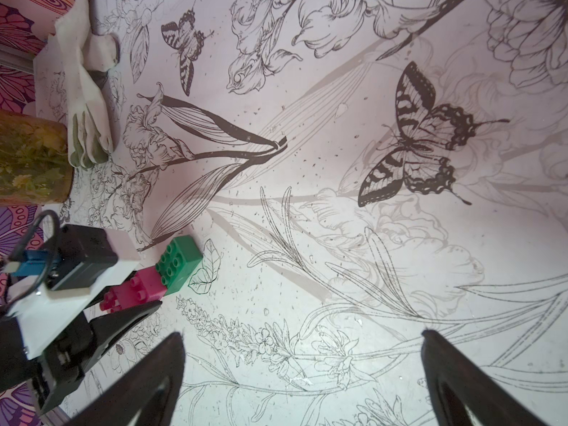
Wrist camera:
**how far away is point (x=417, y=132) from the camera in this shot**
~14.8cm

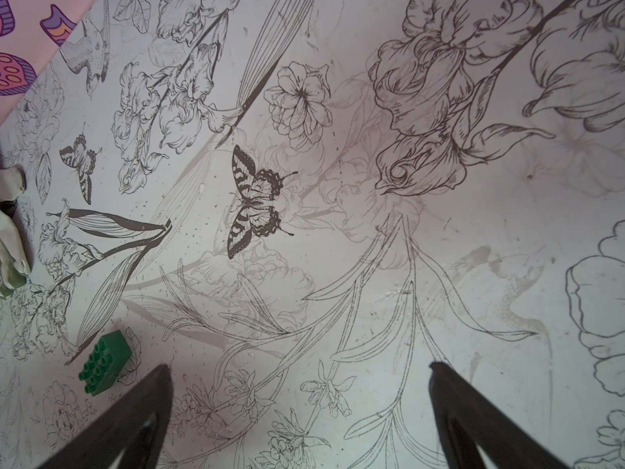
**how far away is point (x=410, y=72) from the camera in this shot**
~17.1cm

